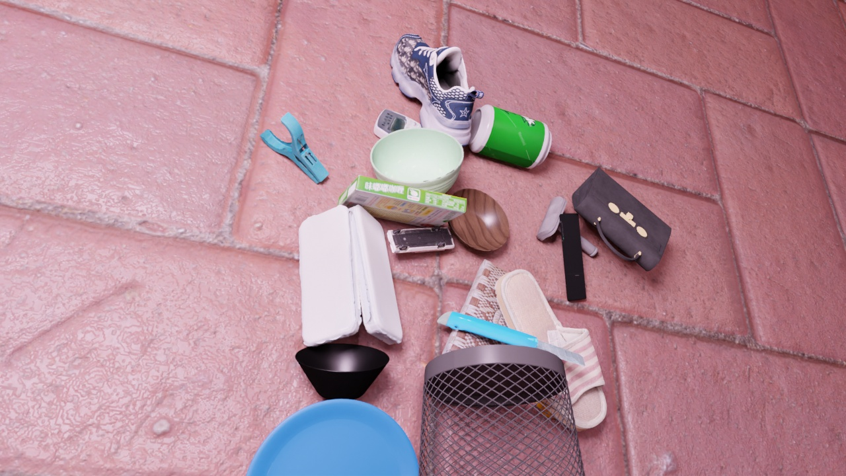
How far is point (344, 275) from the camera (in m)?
0.840
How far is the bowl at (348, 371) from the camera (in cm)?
80.6
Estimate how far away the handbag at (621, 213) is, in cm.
105.6
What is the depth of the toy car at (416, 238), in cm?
96.5
